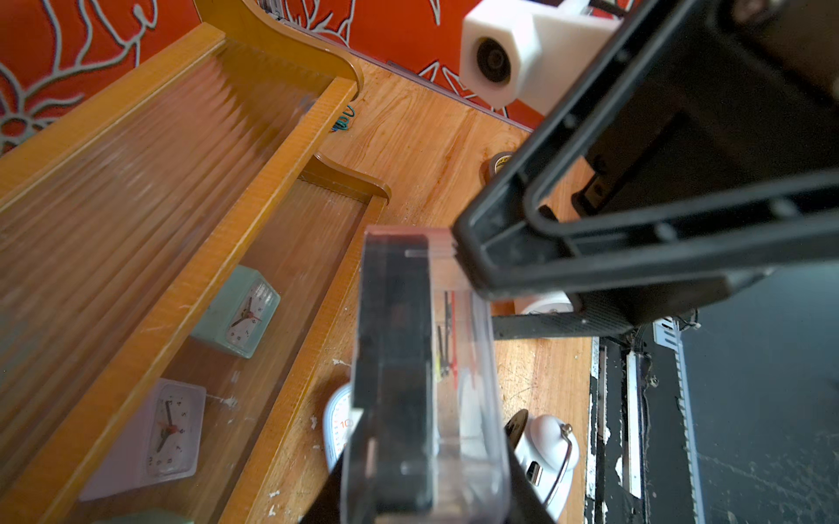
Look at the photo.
How big is the gap between the gripper tips and the light-blue clock @ (x=237, y=317)? Give it in cm.

I estimate 20.6 centimeters.

